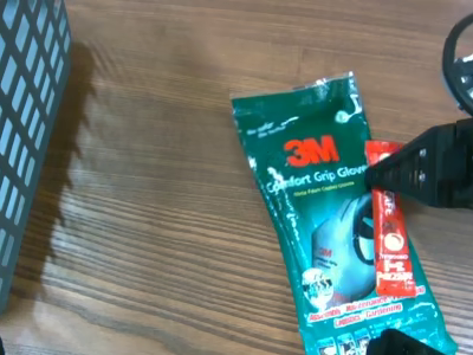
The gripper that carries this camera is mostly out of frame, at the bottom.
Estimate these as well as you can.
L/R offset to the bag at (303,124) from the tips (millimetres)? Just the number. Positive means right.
115

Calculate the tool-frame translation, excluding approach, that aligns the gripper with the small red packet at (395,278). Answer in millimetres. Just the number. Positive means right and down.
[187, 136]

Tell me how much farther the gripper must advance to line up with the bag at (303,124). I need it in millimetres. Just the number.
329

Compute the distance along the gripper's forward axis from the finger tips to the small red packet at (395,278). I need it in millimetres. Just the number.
219

